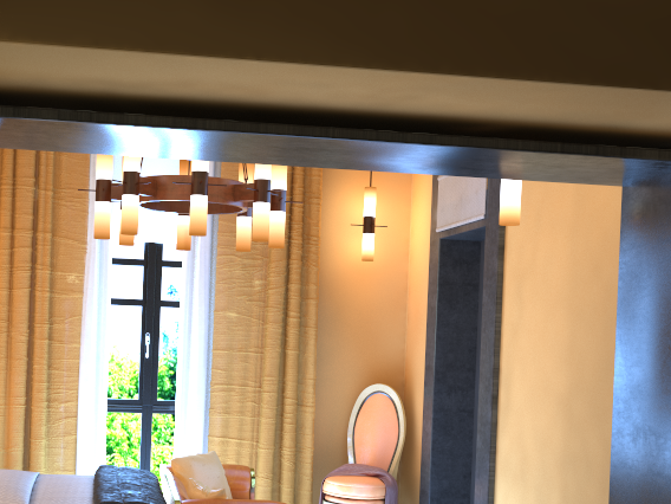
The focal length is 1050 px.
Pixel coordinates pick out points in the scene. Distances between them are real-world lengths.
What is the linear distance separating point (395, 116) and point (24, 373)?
14.5ft

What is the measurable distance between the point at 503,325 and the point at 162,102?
3169 mm

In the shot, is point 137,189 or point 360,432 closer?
point 137,189

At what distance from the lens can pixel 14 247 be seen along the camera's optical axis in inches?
280

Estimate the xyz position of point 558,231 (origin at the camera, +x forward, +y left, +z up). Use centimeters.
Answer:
(542, -111, 10)

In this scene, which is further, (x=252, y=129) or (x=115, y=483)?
(x=115, y=483)

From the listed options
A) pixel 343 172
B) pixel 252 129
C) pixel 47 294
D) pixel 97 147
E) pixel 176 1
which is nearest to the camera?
pixel 176 1

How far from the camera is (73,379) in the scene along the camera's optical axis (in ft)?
23.6

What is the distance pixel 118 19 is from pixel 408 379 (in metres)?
5.33

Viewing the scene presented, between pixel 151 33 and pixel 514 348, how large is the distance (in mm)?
3556

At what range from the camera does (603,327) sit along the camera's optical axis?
487 cm

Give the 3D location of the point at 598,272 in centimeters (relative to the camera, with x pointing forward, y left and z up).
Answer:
(496, -120, -10)

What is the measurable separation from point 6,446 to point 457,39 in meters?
5.15

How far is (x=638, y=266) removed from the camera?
4.15 meters

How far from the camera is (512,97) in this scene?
3247mm

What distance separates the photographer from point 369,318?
784cm

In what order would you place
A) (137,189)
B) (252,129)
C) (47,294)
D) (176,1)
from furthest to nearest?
(47,294) > (137,189) > (252,129) > (176,1)

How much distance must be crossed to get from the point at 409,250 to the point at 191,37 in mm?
5217

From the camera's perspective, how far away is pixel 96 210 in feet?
18.3

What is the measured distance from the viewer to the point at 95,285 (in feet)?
23.9

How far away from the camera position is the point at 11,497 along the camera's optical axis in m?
5.15

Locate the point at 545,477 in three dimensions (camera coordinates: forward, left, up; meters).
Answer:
(5.35, -1.06, -1.14)
